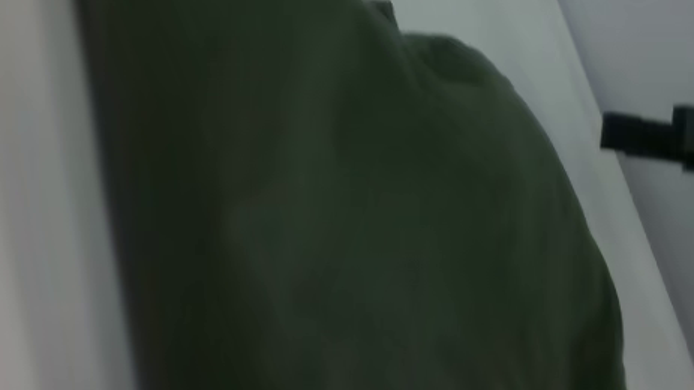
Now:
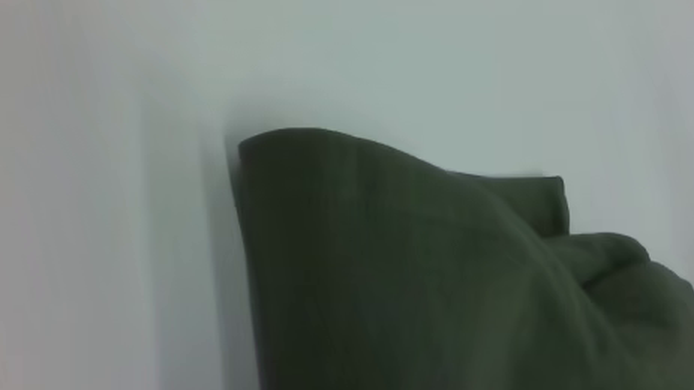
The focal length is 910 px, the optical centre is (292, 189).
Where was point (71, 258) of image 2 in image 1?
out of view
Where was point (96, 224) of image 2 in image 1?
out of view
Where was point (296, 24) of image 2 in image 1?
out of view
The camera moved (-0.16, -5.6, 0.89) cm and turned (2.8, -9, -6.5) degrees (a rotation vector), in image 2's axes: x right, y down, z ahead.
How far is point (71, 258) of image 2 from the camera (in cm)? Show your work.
Same point in image 1: out of view, so can't triangulate
Depth by eye ~ 19.8 cm
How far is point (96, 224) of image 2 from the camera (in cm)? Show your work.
Same point in image 1: out of view, so can't triangulate
Depth by eye ~ 20.6 cm
